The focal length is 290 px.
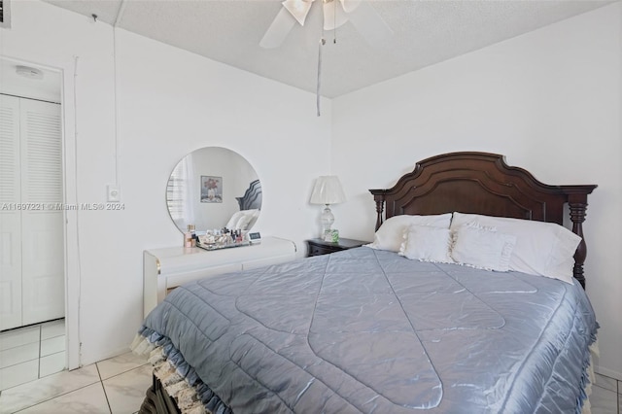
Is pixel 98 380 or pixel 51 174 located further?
pixel 51 174

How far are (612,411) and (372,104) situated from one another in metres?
3.07

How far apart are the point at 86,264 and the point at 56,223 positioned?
101cm

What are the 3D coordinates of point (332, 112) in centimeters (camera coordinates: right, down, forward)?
(29, -125, 384)

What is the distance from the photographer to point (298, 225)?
138 inches

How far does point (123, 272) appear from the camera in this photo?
2.30 meters

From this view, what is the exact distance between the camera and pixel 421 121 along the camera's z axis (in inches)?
116

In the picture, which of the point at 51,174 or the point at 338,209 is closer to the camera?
the point at 51,174

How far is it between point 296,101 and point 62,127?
2236mm

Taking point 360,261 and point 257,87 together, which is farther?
point 257,87

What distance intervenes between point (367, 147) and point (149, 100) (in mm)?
2246

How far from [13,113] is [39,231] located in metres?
1.05

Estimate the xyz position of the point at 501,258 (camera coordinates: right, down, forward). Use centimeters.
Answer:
(125, 34, 192)

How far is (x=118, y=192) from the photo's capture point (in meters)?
2.25

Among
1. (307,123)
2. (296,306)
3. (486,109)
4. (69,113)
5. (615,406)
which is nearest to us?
(296,306)

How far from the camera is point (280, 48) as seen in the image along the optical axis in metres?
2.54

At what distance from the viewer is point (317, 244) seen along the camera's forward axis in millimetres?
3336

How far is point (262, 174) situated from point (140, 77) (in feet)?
4.48

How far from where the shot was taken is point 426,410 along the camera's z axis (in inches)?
26.8

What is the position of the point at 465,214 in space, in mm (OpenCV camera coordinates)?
(1301, 62, 2465)

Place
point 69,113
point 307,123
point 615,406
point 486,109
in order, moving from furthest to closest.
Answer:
point 307,123, point 486,109, point 69,113, point 615,406

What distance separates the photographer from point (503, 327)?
109 centimetres

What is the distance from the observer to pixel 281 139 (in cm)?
333
